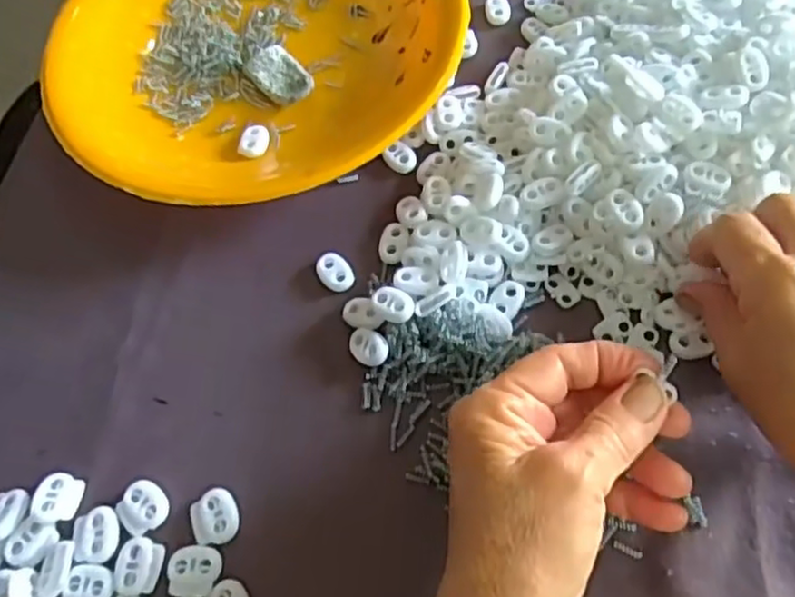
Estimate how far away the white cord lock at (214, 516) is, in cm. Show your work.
Opposite edges: (215, 487), (215, 545)
Physical size ≈ 2.5 cm
Size in pixels = 545 − 487 = 58 px
Focal length ≈ 690 px
Depth = focal length × physical size ÷ size in pixels = 690 × 2.5 ÷ 58 = 29.7 cm
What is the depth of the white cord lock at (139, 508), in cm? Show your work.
Opposite edges: (123, 526), (162, 489)
Physical size ≈ 2.4 cm
Size in pixels = √((162 − 123)² + (526 − 489)²) = 54 px
Depth = focal length × physical size ÷ size in pixels = 690 × 2.4 ÷ 54 = 30.7 cm
